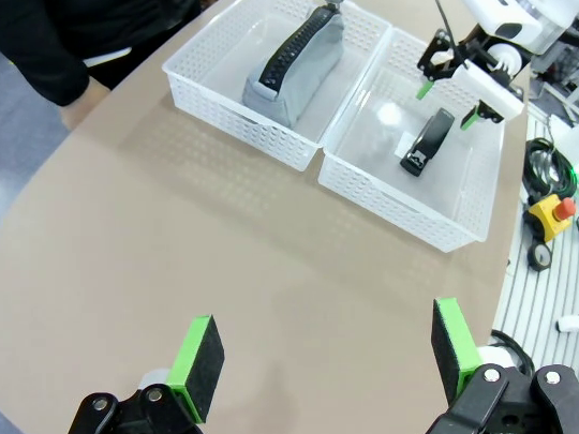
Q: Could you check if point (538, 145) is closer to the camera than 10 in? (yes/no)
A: no
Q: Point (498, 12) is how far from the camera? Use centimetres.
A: around 30.3 cm
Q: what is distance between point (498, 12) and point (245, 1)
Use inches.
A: around 14.2 in
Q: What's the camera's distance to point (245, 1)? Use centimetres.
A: around 51.2 cm
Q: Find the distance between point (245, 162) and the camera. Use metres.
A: around 0.476 m
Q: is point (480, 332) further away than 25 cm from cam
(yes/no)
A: yes
